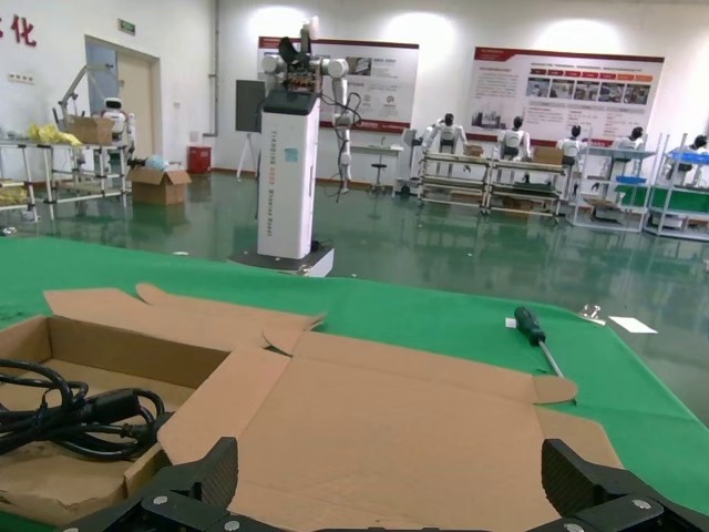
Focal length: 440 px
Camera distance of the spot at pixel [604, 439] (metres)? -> around 0.399m
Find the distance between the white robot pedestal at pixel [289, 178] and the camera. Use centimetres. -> around 247.1cm
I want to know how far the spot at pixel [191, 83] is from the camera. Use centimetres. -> around 646.9cm
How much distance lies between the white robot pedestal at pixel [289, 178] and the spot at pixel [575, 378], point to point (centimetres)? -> around 212.8cm
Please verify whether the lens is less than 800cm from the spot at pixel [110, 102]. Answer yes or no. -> yes
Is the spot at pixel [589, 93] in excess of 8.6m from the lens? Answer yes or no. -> no
